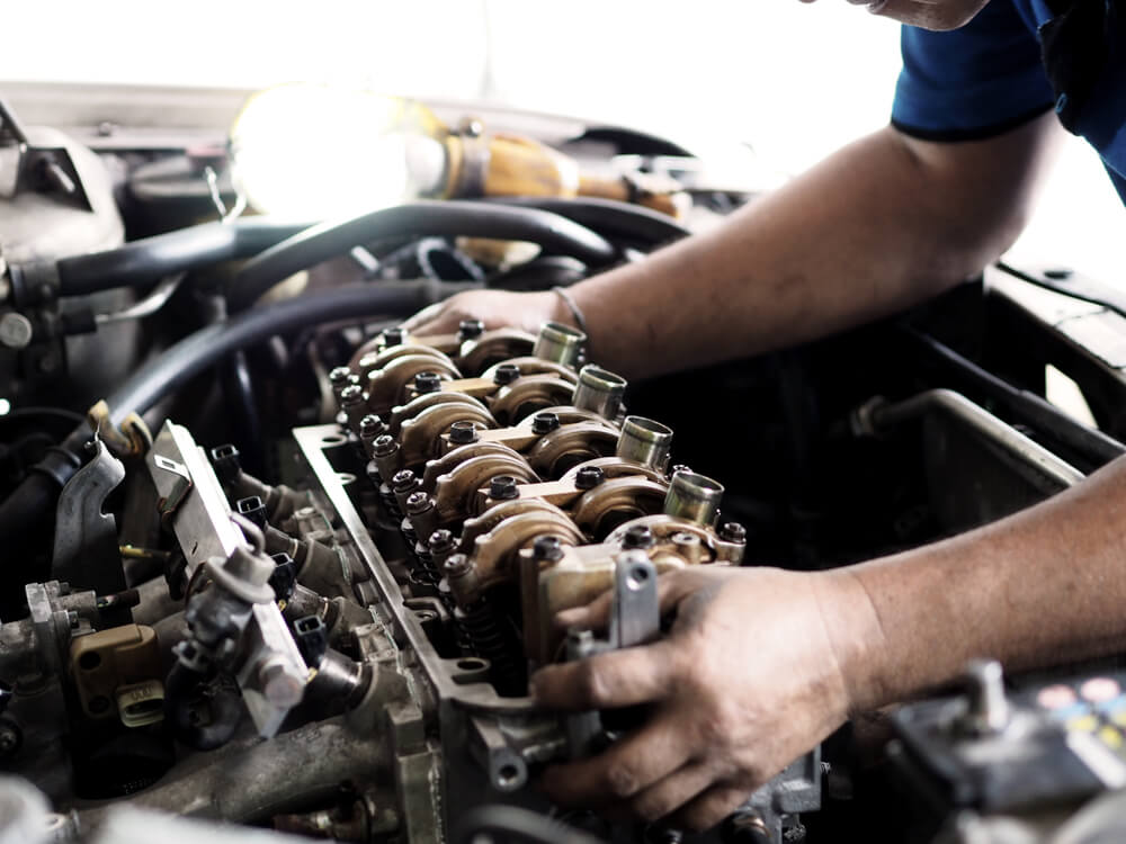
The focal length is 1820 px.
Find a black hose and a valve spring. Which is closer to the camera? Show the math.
Black hose: pixel (417, 224), depth ≈ 120.1 cm
Valve spring: pixel (493, 646), depth ≈ 83.9 cm
Depths: 83.9 < 120.1
Closer: valve spring
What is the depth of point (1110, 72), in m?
0.946
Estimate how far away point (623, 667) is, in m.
0.746
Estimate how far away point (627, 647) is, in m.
0.763
